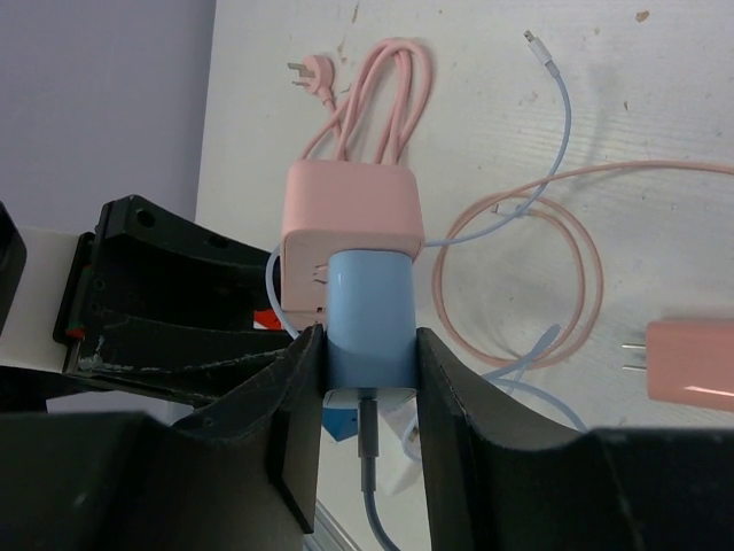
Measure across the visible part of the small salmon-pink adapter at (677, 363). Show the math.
True size ≈ 4.4 cm
Edge pixels: (677, 317), (677, 403)
Size in pixels = 403 − 317 = 86 px
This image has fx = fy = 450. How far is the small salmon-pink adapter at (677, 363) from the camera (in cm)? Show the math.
Depth = focal length × true size ÷ size in pixels = 450 × 4.4 ÷ 86 = 23.0 cm
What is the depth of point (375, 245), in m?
0.136
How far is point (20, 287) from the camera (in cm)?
16.6
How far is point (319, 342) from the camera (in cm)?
13.0
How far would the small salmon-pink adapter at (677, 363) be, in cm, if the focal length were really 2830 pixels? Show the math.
Depth = focal length × true size ÷ size in pixels = 2830 × 4.4 ÷ 86 = 144.8 cm
